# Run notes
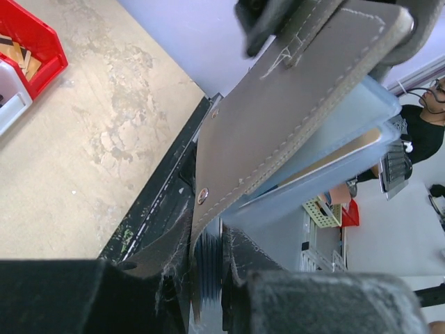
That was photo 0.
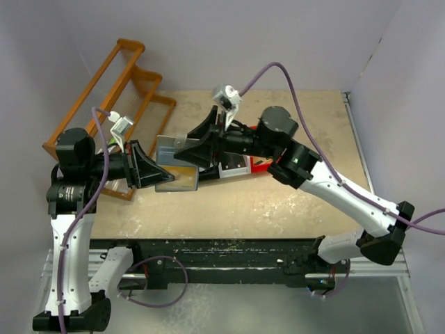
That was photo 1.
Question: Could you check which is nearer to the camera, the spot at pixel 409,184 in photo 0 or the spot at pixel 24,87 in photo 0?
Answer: spot at pixel 24,87 in photo 0

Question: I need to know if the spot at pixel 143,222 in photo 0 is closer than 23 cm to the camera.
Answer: no

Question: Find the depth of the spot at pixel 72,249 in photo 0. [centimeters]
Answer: 42.9

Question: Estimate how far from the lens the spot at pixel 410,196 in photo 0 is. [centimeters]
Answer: 299.9

